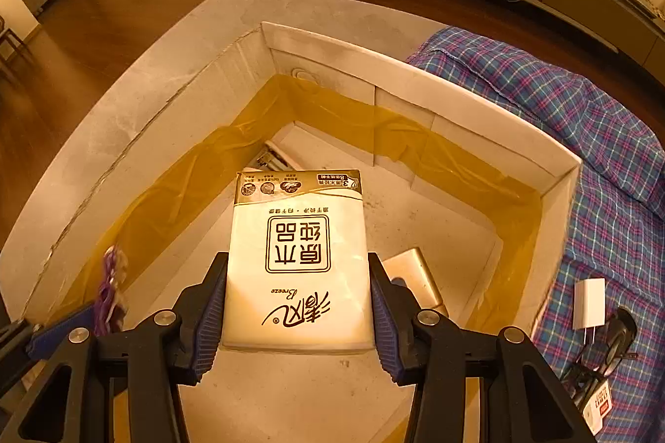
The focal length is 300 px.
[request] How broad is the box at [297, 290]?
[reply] 49 mm.
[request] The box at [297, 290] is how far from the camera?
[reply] 97 mm.
